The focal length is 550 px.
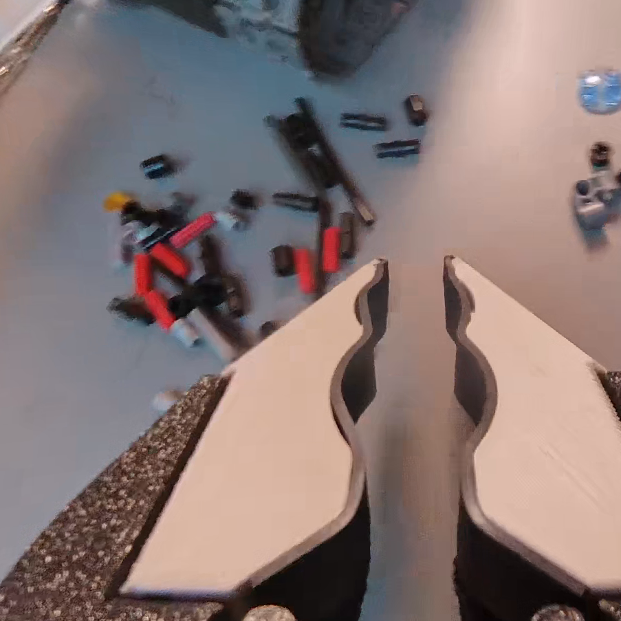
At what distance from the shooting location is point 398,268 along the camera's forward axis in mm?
180

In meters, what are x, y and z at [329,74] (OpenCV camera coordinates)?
(0.010, -0.089, 0.215)

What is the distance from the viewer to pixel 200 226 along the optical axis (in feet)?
0.68

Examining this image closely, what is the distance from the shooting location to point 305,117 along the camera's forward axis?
0.700 feet

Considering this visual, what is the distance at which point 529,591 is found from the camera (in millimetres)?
64

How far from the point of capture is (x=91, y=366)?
0.20 meters

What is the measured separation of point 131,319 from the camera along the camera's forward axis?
0.21 meters

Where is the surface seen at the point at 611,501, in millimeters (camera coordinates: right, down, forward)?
(40, 25, 66)

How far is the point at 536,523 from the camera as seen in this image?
6.6 cm

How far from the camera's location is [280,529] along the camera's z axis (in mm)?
71

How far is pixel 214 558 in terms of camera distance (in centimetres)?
7.0
